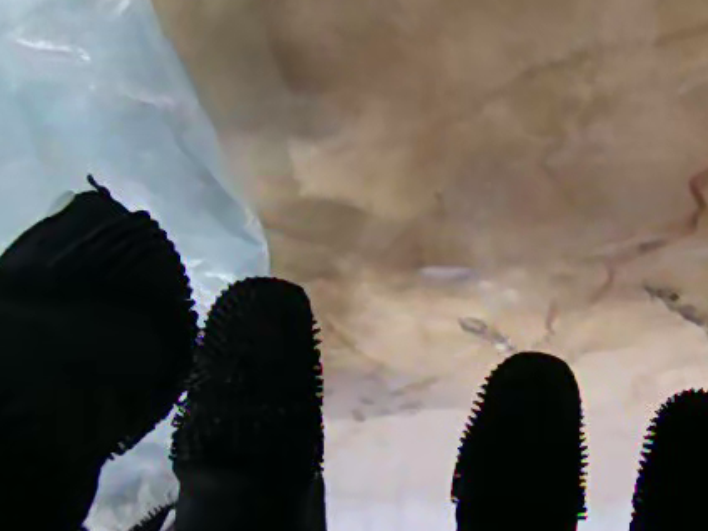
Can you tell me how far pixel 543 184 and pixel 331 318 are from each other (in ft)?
0.34

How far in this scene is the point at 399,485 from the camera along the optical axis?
68.8 centimetres

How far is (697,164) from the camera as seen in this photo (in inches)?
5.02

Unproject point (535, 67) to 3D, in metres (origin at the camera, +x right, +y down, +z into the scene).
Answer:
(0.022, -0.024, 0.110)

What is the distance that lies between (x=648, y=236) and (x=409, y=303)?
0.07m

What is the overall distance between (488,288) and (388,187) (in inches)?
2.13

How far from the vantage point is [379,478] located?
64.9 cm

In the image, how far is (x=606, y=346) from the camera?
23.2 centimetres

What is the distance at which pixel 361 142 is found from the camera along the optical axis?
136 millimetres

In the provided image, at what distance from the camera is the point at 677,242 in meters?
0.16

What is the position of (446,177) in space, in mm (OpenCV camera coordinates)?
(15, -13, 143)

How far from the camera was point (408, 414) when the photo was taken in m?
0.37

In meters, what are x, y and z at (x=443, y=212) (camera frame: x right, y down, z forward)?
(0.016, -0.009, 0.157)

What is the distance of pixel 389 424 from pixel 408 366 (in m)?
0.13

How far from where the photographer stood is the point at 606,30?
0.329 ft

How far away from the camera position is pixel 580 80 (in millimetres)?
111

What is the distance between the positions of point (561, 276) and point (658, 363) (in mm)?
76
